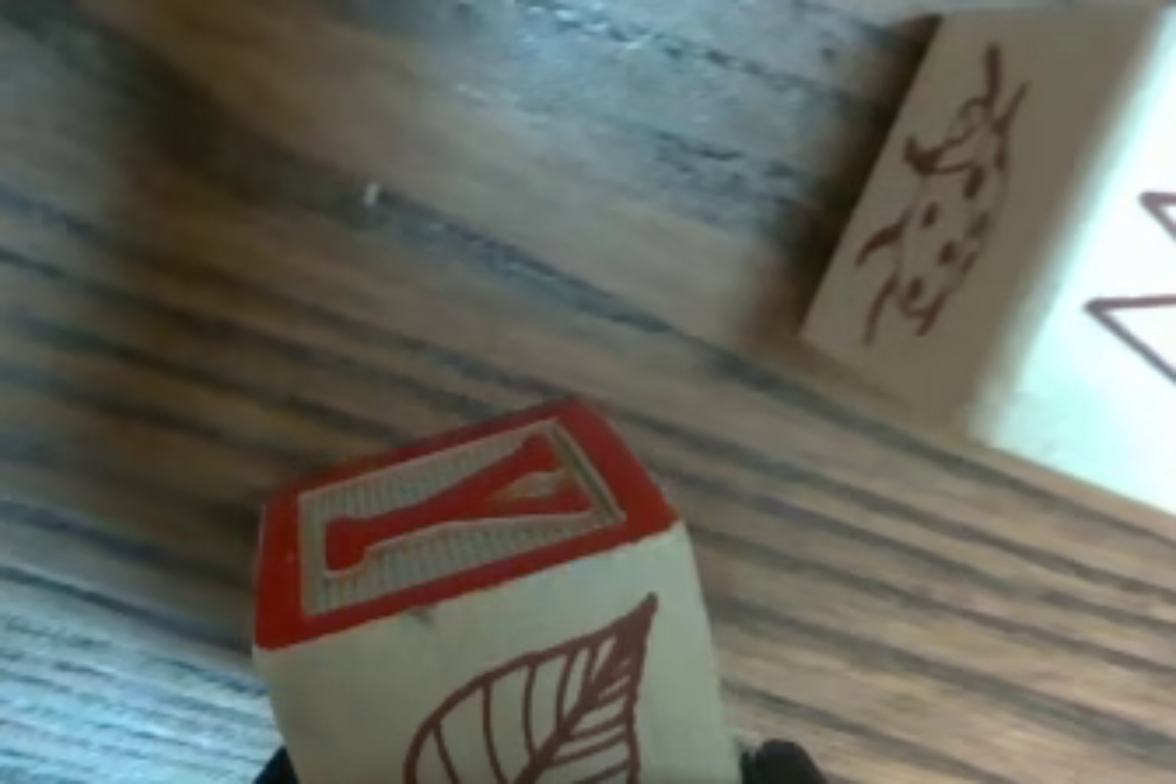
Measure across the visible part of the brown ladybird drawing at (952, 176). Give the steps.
Physical span ~ 2.0 cm
Endpoints: (899, 309), (1003, 53)
Span in pixels = sqrt((1003 - 899)**2 + (309 - 53)**2) = 276 px
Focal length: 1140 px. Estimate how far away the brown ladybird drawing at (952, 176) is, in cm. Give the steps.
Depth = focal length * physical span / span in pixels = 1140 * 2.0 / 276 = 8.3 cm
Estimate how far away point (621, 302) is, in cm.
10.0
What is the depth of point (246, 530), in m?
0.101
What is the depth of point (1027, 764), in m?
0.124
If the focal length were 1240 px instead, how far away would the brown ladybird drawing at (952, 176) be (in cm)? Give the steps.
Depth = focal length * physical span / span in pixels = 1240 * 2.0 / 276 = 9.0 cm
